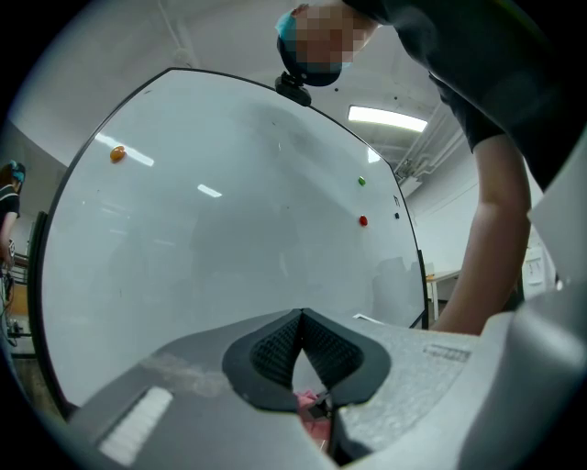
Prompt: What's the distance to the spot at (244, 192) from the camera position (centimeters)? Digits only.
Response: 22

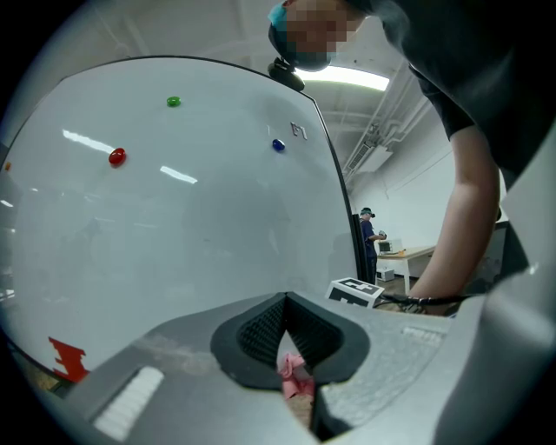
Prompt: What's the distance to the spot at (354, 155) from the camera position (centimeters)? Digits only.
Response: 276

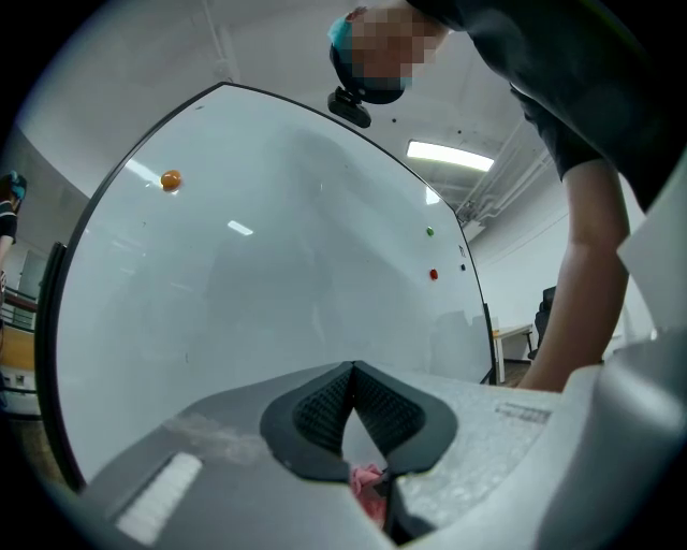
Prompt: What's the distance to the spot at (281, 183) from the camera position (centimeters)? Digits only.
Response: 24

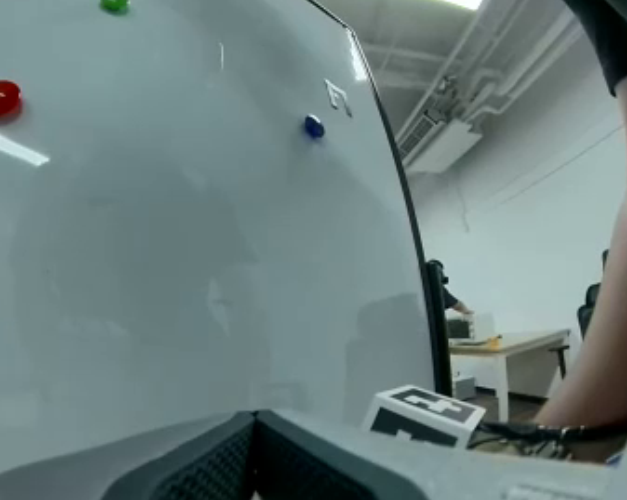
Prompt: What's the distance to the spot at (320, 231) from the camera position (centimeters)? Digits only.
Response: 29

